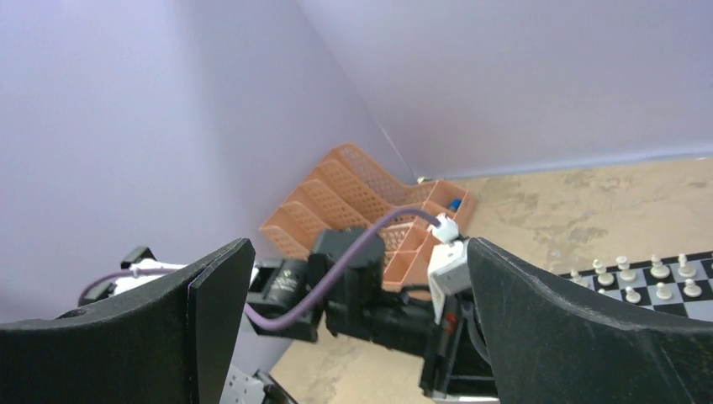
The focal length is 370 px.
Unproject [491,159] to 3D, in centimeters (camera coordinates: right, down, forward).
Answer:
(33.5, -12.7, 95.6)

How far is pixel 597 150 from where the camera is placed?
0.755m

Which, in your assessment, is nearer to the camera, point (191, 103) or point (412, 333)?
point (412, 333)

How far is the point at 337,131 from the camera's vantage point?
104.7 centimetres

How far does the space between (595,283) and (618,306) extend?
55.1 cm

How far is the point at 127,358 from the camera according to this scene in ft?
0.229

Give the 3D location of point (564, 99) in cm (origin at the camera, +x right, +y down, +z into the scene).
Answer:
(40.2, -21.6, 72.3)

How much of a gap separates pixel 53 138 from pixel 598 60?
1.005 meters

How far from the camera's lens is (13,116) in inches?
25.47

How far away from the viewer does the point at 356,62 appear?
999 millimetres

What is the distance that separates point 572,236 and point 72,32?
1013 millimetres

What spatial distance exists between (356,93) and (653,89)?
71.2 cm

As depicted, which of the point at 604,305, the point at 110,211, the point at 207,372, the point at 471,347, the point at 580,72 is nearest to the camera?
the point at 604,305

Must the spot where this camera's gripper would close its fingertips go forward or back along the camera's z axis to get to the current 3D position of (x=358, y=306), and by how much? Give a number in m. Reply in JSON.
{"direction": "forward", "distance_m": 0.201}

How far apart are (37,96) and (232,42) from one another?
15.84 inches

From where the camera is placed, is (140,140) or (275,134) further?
(275,134)

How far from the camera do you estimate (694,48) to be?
54.6 centimetres

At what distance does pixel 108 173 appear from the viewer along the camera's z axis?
0.728 meters

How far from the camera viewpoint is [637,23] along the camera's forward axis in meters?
0.567

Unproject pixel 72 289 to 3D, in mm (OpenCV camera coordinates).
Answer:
(-559, 157, 693)

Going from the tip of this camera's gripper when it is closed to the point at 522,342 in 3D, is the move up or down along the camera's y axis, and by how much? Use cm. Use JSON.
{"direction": "down", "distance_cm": 2.1}

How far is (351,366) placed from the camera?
29.03 inches

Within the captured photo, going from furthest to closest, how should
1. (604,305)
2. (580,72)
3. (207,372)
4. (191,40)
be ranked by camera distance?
1. (191,40)
2. (580,72)
3. (207,372)
4. (604,305)

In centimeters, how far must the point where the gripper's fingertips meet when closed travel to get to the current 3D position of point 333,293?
21.6

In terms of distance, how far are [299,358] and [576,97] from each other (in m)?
0.819

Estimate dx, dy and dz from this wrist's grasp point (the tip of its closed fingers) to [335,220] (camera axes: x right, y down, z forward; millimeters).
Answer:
(-68, 17, 782)
